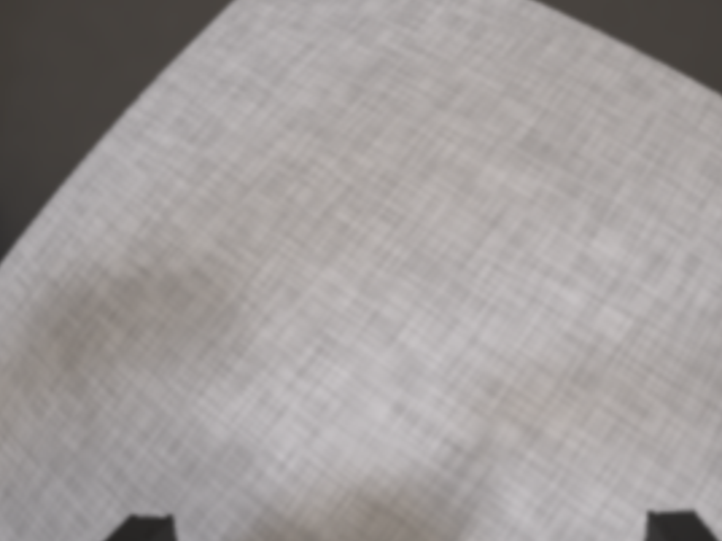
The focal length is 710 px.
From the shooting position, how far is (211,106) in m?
0.32

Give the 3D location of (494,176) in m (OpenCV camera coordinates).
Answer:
(0.052, -0.038, 0.276)

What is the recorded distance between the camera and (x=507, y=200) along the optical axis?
27.1 centimetres

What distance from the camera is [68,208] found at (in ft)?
1.01

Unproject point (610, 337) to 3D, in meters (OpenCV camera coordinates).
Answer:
(0.089, 0.024, 0.243)

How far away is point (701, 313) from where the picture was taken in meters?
0.24

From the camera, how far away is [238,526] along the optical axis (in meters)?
0.24

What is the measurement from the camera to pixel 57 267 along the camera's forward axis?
0.976 ft

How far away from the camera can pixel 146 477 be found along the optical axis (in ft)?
0.83

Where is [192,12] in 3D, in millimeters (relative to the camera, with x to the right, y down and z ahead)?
(-418, -631, 1631)

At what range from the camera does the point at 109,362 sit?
27.5 centimetres

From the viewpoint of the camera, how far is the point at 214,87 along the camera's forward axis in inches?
12.59
